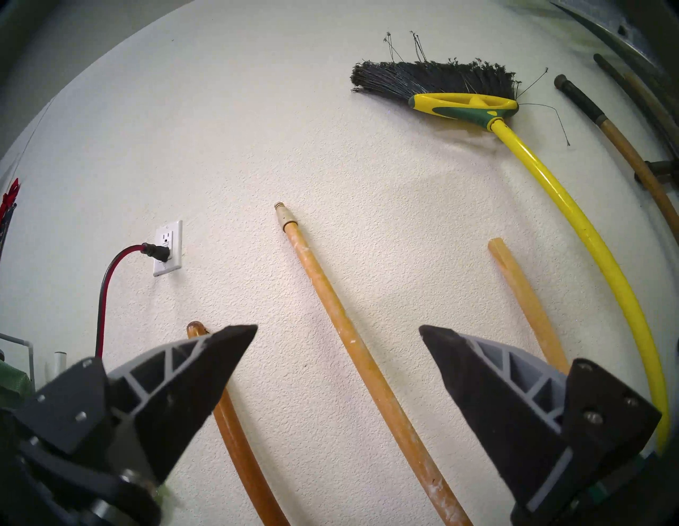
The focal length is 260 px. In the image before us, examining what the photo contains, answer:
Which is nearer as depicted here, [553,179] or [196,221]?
[553,179]

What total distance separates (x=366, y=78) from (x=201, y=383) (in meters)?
0.669

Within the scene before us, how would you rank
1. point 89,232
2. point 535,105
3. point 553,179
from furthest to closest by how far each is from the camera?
point 89,232 > point 535,105 > point 553,179

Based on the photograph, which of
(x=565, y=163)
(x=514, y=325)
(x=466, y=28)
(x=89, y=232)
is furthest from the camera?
(x=466, y=28)

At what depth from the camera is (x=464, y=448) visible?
0.320 meters

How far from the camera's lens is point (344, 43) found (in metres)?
0.681

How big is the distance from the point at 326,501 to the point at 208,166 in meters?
0.688

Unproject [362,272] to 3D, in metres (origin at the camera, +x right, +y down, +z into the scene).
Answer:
(0.043, 0.020, 0.433)

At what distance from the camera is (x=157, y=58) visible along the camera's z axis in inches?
34.40

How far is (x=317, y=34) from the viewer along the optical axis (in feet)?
2.365

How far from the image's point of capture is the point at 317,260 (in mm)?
409

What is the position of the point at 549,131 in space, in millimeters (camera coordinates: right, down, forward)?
(481, -296, 493)

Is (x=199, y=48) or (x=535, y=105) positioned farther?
(x=199, y=48)

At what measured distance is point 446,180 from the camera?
47.4 cm

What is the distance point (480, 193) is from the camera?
45.5 cm

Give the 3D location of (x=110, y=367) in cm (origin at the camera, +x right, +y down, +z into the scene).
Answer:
(-46.2, 21.6, 43.8)

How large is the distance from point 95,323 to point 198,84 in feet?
2.435

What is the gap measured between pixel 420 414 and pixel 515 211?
38.1 cm

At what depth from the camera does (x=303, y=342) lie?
16.01 inches

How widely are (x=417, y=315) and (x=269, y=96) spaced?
0.644m

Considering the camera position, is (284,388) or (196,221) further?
(196,221)

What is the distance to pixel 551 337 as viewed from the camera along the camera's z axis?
0.313 metres

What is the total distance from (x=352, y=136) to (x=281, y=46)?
497 millimetres
